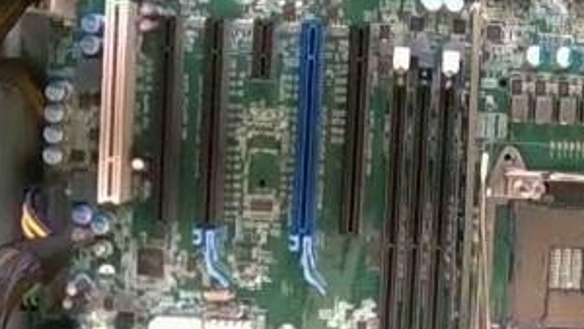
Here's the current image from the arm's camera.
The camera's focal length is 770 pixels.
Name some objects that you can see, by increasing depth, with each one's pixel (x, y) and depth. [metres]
- black RAM slot: [168, 61], 0.321 m
- black RAM slot: [217, 32], 0.321 m
- black RAM slot: [263, 32], 0.322 m
- blue PCIe slot: [312, 34], 0.324 m
- black RAM slot: [357, 111], 0.327 m

